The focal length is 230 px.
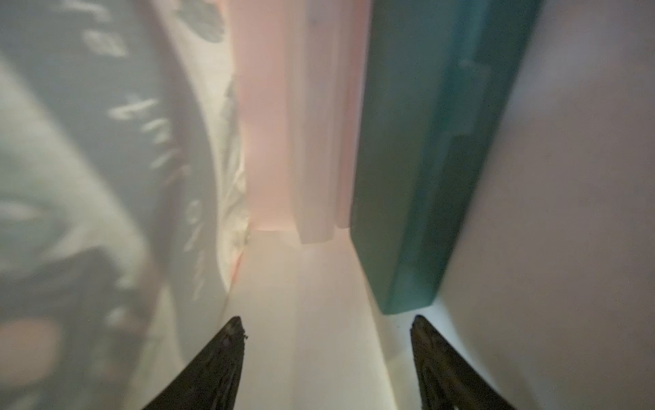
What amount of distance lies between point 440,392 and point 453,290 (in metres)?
0.053

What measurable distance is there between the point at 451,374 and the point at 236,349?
0.256 feet

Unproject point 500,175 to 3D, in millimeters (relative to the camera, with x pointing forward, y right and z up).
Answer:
(90, 70, 10)

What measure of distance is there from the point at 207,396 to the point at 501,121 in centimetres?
13.8

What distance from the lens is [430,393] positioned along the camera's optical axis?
0.082 metres

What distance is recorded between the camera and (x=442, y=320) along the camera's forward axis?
0.132 m

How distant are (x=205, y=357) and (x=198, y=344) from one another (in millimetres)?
133

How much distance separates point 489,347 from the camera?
0.101 m

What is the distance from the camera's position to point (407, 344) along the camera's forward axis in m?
0.165

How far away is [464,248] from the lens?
4.40 inches

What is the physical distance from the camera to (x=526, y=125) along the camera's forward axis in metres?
0.080

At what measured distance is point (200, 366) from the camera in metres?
0.071

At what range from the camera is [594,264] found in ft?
0.211

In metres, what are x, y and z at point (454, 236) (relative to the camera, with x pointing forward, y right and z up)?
(0.116, 0.066, -0.016)

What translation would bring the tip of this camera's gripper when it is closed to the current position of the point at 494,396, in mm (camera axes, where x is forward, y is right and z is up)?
(-36, 44, 3)

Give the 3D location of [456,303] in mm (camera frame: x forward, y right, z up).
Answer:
(120, 70, -49)

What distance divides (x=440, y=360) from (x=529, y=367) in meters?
0.041

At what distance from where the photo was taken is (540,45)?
0.073m
